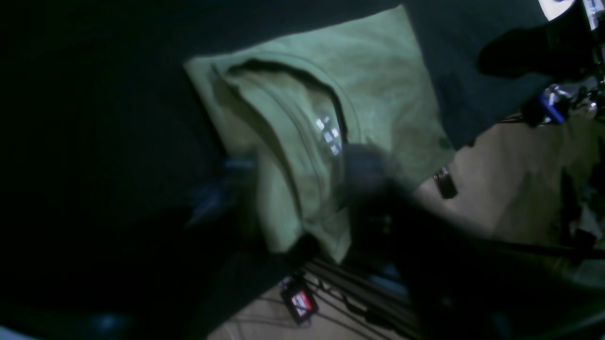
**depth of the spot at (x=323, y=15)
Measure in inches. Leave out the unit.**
9.9

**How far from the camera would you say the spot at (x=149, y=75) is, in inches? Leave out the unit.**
7.4

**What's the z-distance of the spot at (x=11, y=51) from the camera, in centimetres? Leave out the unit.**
16.0

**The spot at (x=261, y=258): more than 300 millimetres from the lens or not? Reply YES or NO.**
NO.

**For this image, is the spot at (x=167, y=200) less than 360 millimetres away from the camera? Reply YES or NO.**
YES.

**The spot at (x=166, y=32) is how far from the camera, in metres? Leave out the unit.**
0.194

